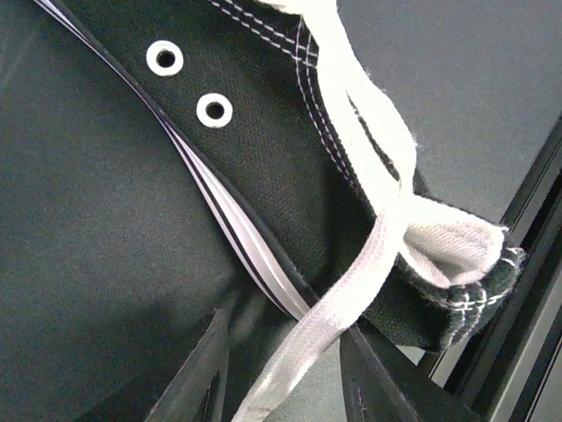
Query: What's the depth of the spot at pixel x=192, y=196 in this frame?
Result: The depth is 11.6 cm.
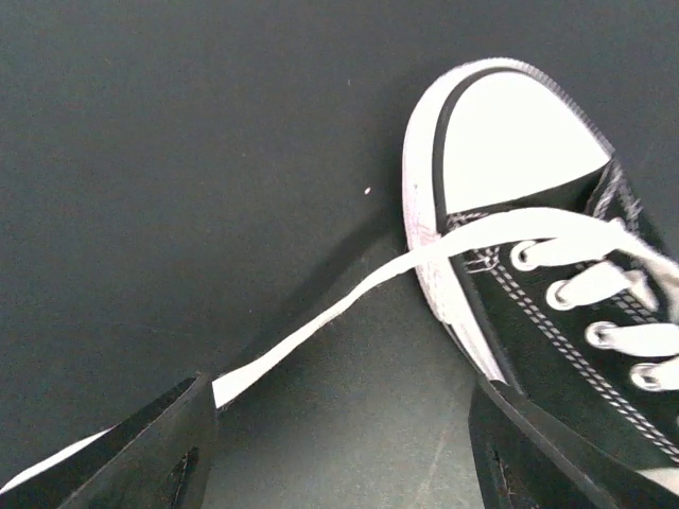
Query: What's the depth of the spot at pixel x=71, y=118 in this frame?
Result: The depth is 15.7 cm.
